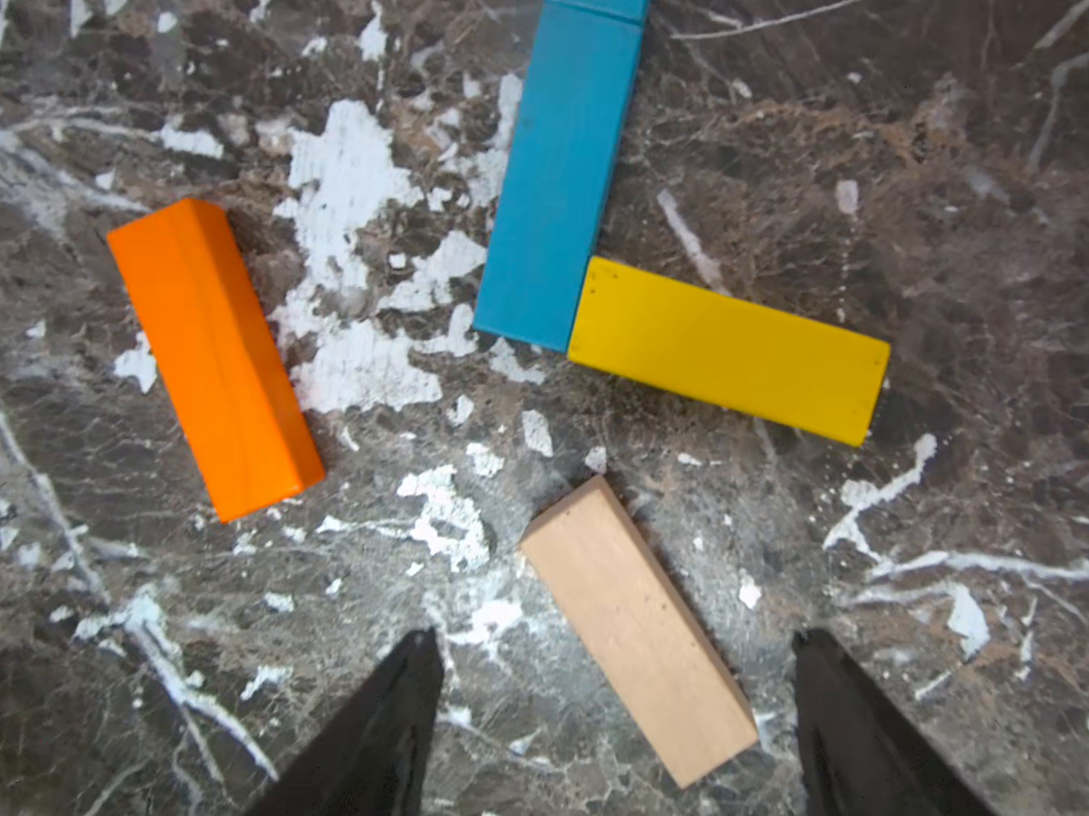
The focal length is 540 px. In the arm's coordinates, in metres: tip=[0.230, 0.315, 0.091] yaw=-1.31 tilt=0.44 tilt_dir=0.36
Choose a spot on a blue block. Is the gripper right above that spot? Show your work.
Blue block: pixel (583, 45)
Spot straight below the gripper: (627, 530)
Gap right in the picture ≈ -0.013 m
Gap up in the picture ≈ 0.131 m
Picture right, in the arm's axes = (cos(yaw), sin(yaw)) = (cos(-1.31), sin(-1.31)) = (0.258, -0.966)
Picture up, in the arm's axes = (-sin(yaw), cos(yaw)) = (0.966, 0.258)
Move = gap right × picture right + gap up × picture up = -0.013 × (0.258, -0.966) + 0.131 × (0.966, 0.258) = (0.123, 0.046) m
New position = tip + move = (0.230, 0.315) + (0.123, 0.046) = (0.353, 0.361) m
Length of the move = √(0.123² + 0.046²) = 0.131 m
Lined up (within 0.02 m)? 0.131 ≥ 0.02, so no
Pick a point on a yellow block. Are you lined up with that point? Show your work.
Yellow block: pixel (739, 355)
Spot straight below the gripper: (627, 530)
Gap right in the picture ≈ 0.033 m
Gap up in the picture ≈ 0.049 m
Picture right, in the arm's axes = (cos(yaw), sin(yaw)) = (cos(-1.31), sin(-1.31)) = (0.258, -0.966)
Picture up, in the arm's axes = (-sin(yaw), cos(yaw)) = (0.966, 0.258)
Move = gap right × picture right + gap up × picture up = 0.033 × (0.258, -0.966) + 0.049 × (0.966, 0.258) = (0.056, -0.019) m
New position = tip + move = (0.230, 0.315) + (0.056, -0.019) = (0.286, 0.296) m
Length of the move = √(0.056² + (-0.019)²) = 0.059 m
Lined up (within 0.02 m)? 0.059 ≥ 0.02, so no
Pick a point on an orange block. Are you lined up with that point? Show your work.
Orange block: pixel (178, 255)
Spot straight below the gripper: (627, 530)
Gap right in the picture ≈ -0.135 m
Gap up in the picture ≈ 0.076 m
Picture right, in the arm's axes = (cos(yaw), sin(yaw)) = (cos(-1.31), sin(-1.31)) = (0.258, -0.966)
Picture up, in the arm's axes = (-sin(yaw), cos(yaw)) = (0.966, 0.258)
Move = gap right × picture right + gap up × picture up = -0.135 × (0.258, -0.966) + 0.076 × (0.966, 0.258) = (0.039, 0.150) m
New position = tip + move = (0.230, 0.315) + (0.039, 0.150) = (0.269, 0.465) m
Length of the move = √(0.039² + 0.150²) = 0.155 m
Lined up (within 0.02 m)? 0.155 ≥ 0.02, so no
